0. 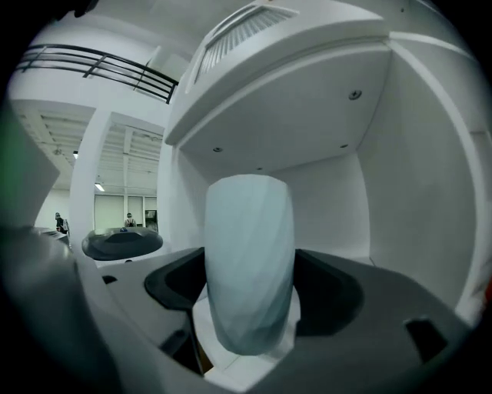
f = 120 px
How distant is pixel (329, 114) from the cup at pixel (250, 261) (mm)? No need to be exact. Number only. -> 162
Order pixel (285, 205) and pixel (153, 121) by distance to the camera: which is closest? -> pixel (285, 205)
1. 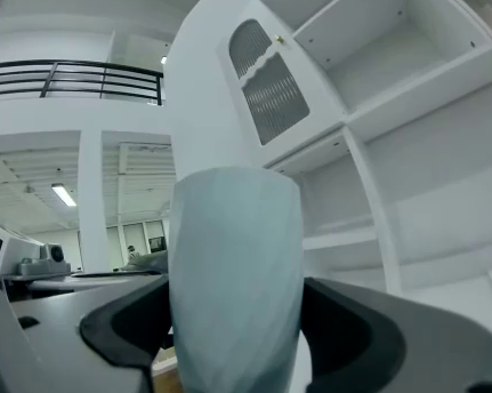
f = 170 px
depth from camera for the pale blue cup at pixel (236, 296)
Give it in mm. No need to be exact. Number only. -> 62
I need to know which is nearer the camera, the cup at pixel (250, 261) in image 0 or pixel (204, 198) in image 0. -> cup at pixel (250, 261) in image 0
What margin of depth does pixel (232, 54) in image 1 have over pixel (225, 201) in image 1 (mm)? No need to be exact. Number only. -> 509
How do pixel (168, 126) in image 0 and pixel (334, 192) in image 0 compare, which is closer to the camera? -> pixel (168, 126) in image 0
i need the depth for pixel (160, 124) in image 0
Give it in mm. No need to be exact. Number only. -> 1280
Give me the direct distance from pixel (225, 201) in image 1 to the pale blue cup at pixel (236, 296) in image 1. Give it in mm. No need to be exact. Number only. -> 38
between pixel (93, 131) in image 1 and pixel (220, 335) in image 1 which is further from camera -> pixel (93, 131) in image 1
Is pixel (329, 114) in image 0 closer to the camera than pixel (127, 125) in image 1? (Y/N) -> Y
